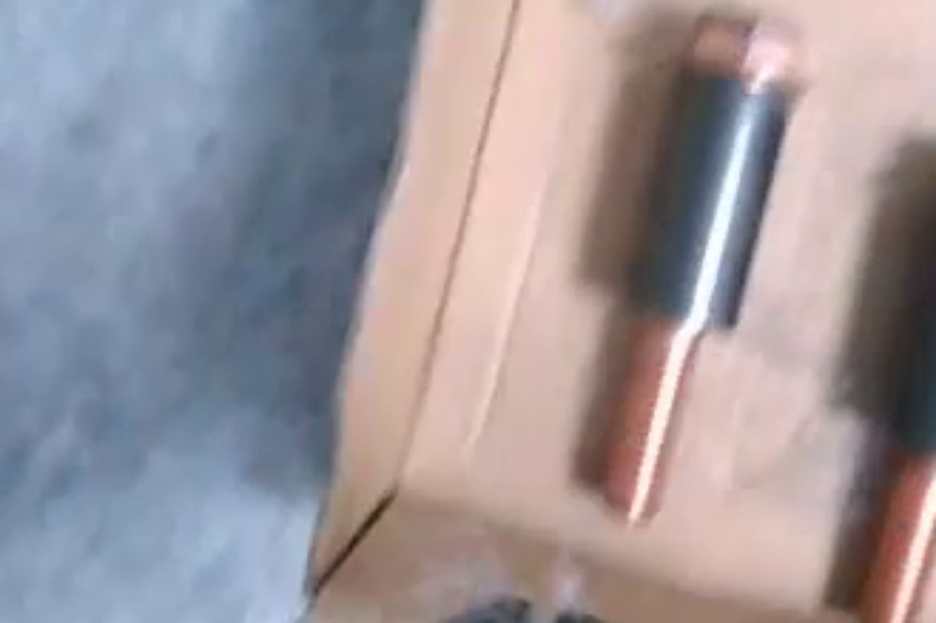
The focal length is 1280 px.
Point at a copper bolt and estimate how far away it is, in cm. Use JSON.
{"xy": [664, 348], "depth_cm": 18.8}
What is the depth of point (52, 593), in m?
0.202
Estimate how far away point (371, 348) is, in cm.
15.9
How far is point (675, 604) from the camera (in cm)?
19.2
